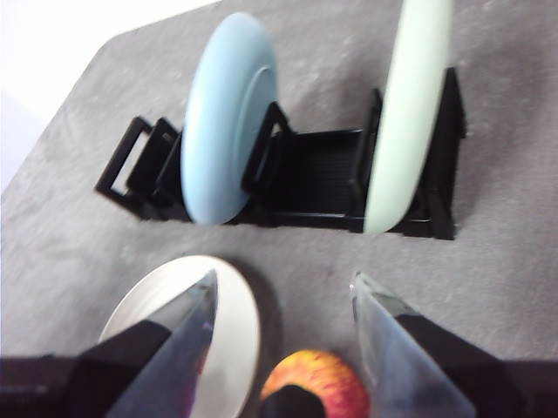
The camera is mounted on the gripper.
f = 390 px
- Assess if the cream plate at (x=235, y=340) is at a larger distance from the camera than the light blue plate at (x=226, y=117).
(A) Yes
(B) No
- A
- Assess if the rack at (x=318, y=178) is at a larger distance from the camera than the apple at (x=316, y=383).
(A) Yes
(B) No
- A
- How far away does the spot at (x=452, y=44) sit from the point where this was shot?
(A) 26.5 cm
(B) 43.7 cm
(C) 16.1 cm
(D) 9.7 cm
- B
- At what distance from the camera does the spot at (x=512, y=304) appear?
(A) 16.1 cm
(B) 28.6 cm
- B
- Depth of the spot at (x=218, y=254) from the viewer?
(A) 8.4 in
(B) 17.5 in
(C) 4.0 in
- B
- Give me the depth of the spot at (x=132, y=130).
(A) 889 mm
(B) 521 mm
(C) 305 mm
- B
